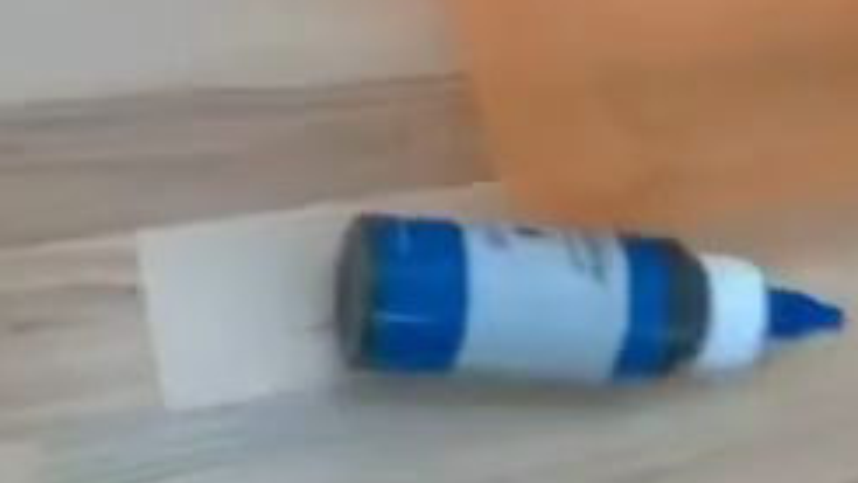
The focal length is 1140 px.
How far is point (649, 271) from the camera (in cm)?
25.1
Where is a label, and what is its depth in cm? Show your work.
Location: (551, 281)
Edge pixels: (467, 299), (631, 308)
Size in pixels = √((631 - 467)² + (308 - 299)²) = 164 px
Actual size ≈ 3.7 cm
Depth = focal length · actual size / size in pixels = 1140 · 3.7 / 164 = 25.7 cm
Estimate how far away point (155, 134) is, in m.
0.271
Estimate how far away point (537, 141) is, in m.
0.288
